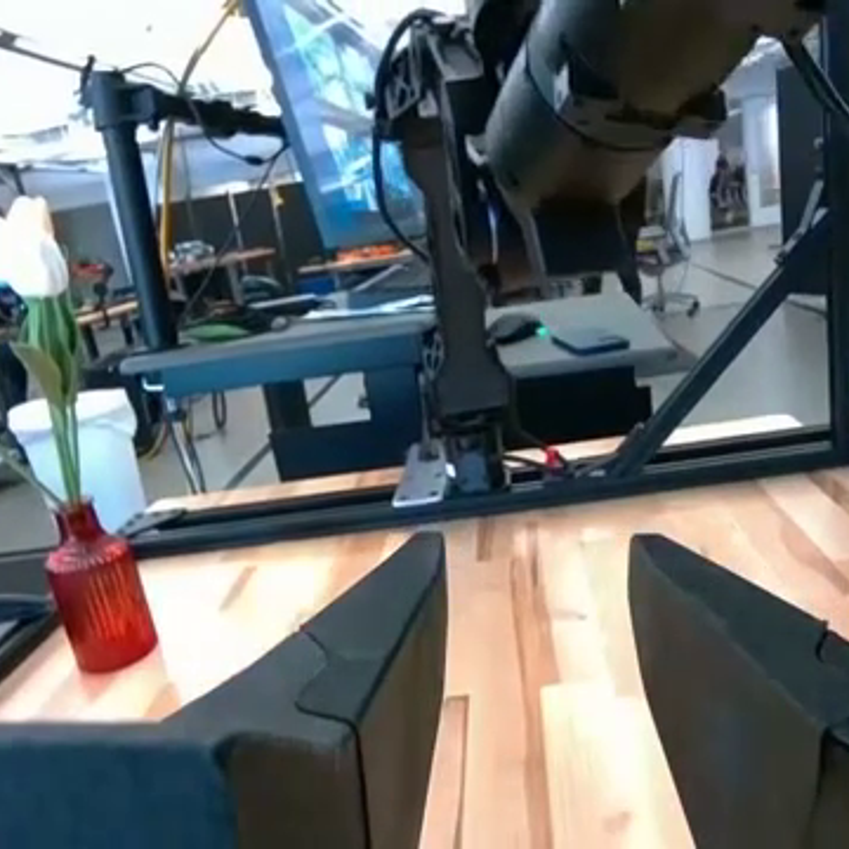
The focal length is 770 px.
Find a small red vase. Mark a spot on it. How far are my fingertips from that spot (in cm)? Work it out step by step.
Where the fingertips would meet: at (542, 565), depth ~ 11.0 cm
Small red vase: at (90, 564), depth ~ 54.8 cm
Forward = object depth - fingertip depth = 54.8 - 11.0 = 43.8 cm
Right of the fingertips ~ -28.5 cm
Down from the fingertips ~ 7.7 cm
Total distance = sqrt(forward**2 + right**2 + down**2) = sqrt(43.8**2 + (-28.5)**2 + 7.7**2) = 52.8 cm
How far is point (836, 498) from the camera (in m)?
0.66
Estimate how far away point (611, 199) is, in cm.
25.0
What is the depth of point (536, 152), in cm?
23.4
